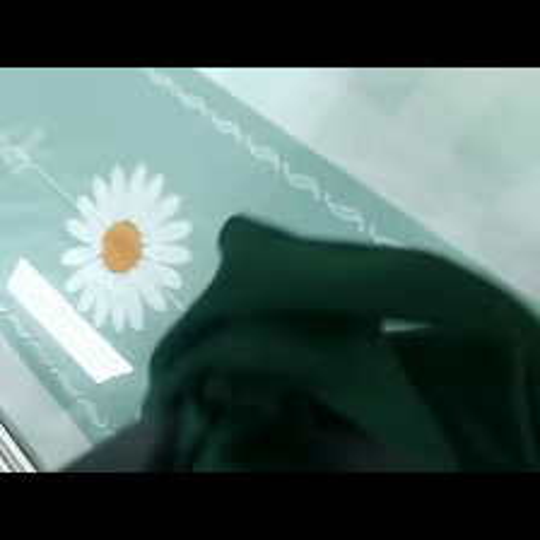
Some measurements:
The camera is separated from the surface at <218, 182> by 14.8 inches.
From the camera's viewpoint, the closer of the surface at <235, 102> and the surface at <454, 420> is the surface at <454, 420>.
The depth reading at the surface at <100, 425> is 17.3 inches.
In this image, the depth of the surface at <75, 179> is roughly 17.6 inches.
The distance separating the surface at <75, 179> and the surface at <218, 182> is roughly 5.5 inches.
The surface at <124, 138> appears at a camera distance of 16.6 inches.
